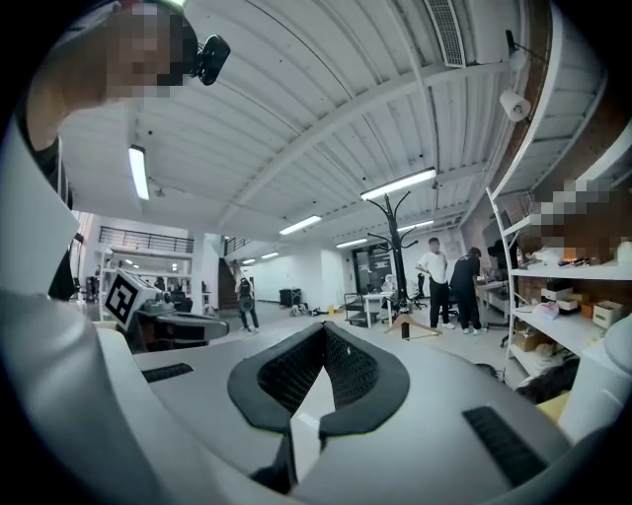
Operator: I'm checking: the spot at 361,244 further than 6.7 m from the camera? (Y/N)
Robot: N
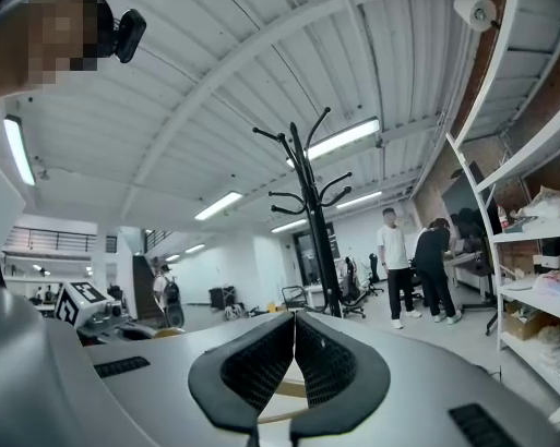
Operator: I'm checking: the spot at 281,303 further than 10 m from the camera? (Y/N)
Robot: N
